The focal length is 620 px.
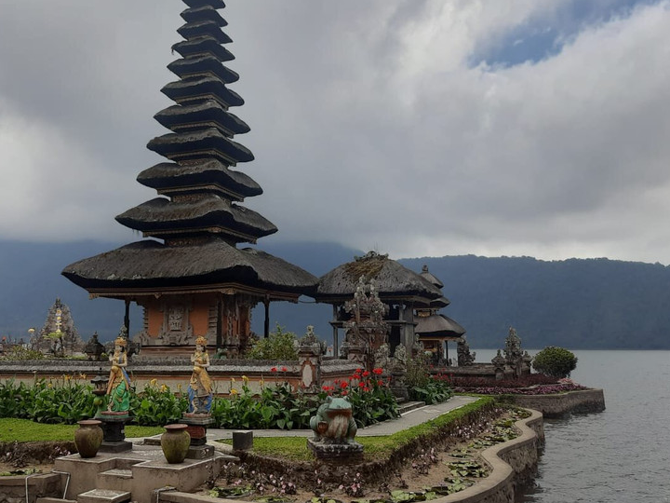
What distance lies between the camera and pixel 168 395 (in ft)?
58.3

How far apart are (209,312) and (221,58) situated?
15.4m

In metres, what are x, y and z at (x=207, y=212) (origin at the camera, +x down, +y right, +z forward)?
(-1.77, -5.91, 28.25)

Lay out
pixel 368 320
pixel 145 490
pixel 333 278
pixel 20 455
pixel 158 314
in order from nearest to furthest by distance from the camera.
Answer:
1. pixel 145 490
2. pixel 20 455
3. pixel 368 320
4. pixel 158 314
5. pixel 333 278

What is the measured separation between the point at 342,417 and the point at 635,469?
14.8 m

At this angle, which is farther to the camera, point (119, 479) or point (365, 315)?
point (365, 315)

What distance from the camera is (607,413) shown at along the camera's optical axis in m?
41.4

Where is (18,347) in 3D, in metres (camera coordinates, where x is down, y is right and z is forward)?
(4.72, -15.49, 29.36)

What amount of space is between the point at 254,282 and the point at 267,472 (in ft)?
52.2

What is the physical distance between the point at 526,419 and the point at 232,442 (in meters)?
16.4

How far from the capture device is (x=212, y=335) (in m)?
27.4

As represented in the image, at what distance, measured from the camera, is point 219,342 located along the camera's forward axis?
27306 mm

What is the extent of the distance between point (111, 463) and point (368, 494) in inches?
196

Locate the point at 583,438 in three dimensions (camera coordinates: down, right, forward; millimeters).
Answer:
(8565, 11341, 29762)

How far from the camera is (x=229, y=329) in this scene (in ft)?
93.6

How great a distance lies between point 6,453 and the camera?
13.2 meters

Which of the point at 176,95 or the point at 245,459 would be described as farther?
the point at 176,95

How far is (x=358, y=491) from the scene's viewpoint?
1094 centimetres

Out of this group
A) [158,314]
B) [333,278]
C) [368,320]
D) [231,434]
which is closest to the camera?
[231,434]

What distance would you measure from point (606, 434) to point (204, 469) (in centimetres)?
2528

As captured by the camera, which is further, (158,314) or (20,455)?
(158,314)

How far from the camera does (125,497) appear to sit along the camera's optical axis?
11.1 m

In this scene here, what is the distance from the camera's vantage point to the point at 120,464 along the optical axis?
39.1ft
